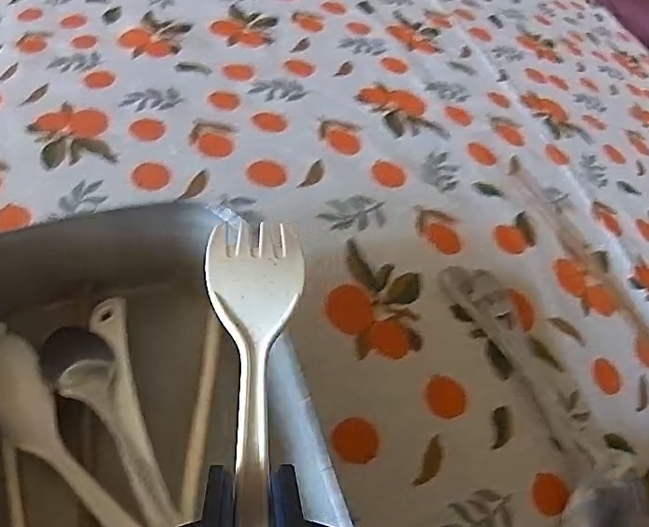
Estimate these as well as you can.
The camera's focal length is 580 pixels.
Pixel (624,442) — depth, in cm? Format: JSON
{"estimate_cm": 25.7}
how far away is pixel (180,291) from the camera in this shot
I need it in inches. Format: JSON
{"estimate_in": 9.8}
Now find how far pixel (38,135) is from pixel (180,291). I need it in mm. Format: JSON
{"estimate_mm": 142}
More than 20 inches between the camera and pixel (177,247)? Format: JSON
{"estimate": false}
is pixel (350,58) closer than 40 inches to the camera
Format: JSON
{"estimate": true}
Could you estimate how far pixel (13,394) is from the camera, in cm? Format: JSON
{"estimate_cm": 18.7}
